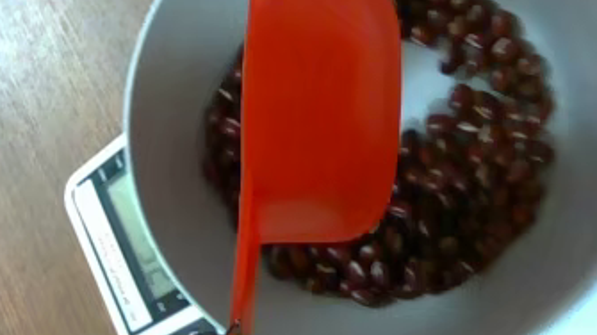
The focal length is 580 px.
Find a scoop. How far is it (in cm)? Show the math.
Location: (319, 120)
Endpoints: (242, 154), (397, 161)
Size in pixels = √((397 − 242)² + (161 − 154)²) = 155 px
True size ≈ 3.0 cm
Distance = focal length × true size ÷ size in pixels = 580 × 3.0 ÷ 155 = 11.2 cm
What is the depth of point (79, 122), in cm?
27.0
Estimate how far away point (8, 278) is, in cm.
28.3
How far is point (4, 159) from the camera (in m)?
0.288
